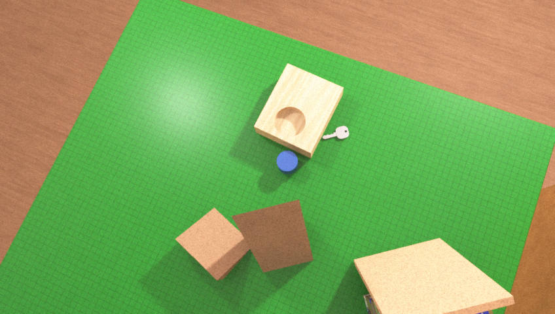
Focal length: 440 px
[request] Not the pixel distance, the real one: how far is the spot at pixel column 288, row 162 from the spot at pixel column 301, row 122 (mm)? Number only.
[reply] 70
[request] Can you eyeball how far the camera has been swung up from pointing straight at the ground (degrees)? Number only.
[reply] 14
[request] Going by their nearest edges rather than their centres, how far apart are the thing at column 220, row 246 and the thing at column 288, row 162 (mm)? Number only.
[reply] 114
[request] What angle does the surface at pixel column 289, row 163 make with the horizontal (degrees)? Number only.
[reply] 0
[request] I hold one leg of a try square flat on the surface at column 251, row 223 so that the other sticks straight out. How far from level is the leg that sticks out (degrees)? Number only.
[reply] 19
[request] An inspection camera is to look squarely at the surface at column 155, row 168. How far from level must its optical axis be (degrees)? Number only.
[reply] 90
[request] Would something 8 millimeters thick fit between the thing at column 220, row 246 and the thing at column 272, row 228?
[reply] No.
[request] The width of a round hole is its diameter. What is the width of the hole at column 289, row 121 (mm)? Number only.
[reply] 49
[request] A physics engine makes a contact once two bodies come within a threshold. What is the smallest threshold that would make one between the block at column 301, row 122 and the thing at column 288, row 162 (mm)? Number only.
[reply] 9
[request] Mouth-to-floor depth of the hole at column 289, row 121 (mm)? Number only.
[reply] 14
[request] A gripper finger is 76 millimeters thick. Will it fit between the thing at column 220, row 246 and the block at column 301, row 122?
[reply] Yes.
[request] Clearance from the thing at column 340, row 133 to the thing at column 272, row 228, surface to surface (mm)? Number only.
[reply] 130
